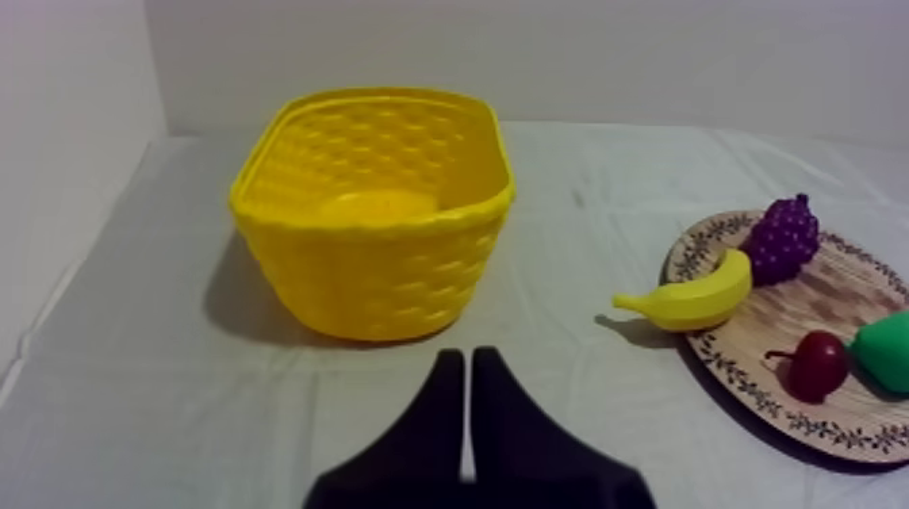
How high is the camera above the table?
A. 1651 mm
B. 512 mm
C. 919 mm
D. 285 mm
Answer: D
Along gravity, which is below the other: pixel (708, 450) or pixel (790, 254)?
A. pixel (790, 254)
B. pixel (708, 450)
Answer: B
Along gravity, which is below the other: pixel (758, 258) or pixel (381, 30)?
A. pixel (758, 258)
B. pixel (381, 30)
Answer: A
